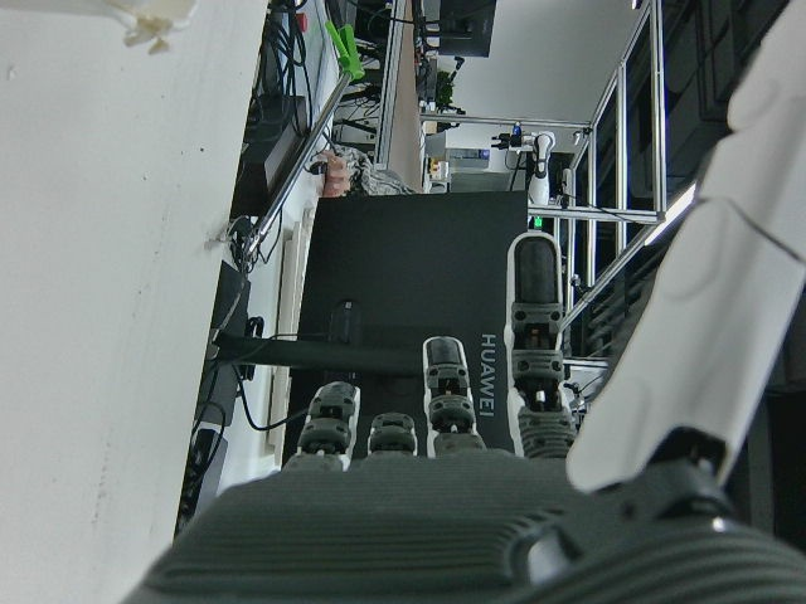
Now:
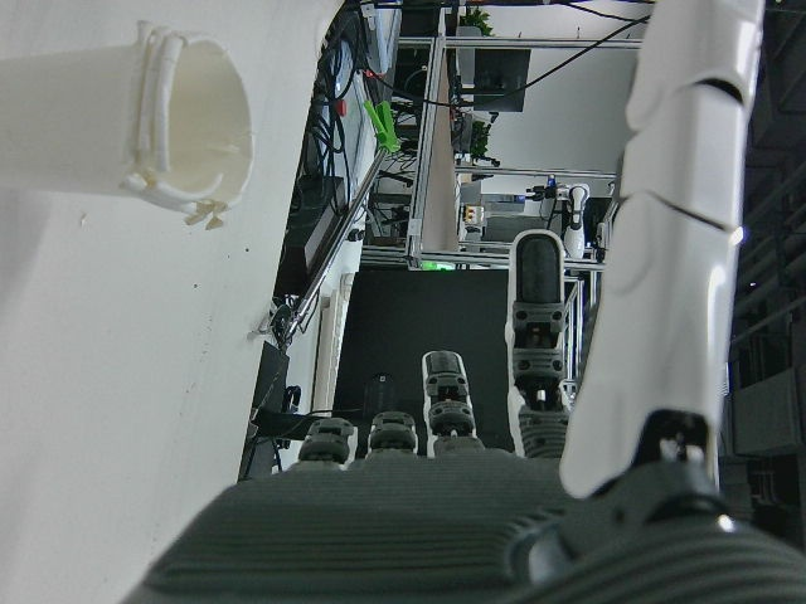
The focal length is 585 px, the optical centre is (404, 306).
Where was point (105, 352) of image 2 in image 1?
[42, 230]
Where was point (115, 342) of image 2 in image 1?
[53, 221]
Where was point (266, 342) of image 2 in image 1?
[224, 262]
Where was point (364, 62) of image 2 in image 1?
out of view
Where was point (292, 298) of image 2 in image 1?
[252, 219]
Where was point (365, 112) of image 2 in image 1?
[327, 35]
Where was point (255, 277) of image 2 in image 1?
[211, 182]
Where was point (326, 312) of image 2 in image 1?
[289, 244]
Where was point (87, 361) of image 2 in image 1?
[21, 236]
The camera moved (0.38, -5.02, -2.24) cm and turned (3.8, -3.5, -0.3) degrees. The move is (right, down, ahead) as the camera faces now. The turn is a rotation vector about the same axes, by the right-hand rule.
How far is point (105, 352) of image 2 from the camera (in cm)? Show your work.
Same point in image 1: (42, 230)
Lens distortion: small
Corrected for the turn = (42, 230) rotated by (-3.8, 3.5, 0.3) degrees = (92, 269)
Parallax in y = 269 - 352 = -83 px
Pixels from centre = 269 - 306 = -37 px
Depth = (focal length * move down - pixels from centre * move ahead) / parallax = (585 * (-5.02) - (-37) * (-2.24)) / (-83) = (-2936.7 - 82.88) / (-83) = -3019.58 / (-83) = 36.4 cm
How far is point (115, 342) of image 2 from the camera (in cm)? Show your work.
Same point in image 1: (53, 221)
Lens distortion: small
Corrected for the turn = (53, 221) rotated by (-3.8, 3.5, 0.3) degrees = (103, 261)
Parallax in y = 261 - 342 = -81 px
Pixels from centre = 261 - 306 = -45 px
Depth = (focal length * move down - pixels from centre * move ahead) / parallax = (585 * (-5.02) - (-45) * (-2.24)) / (-81) = (-2936.7 - 100.8) / (-81) = -3037.5 / (-81) = 37.5 cm
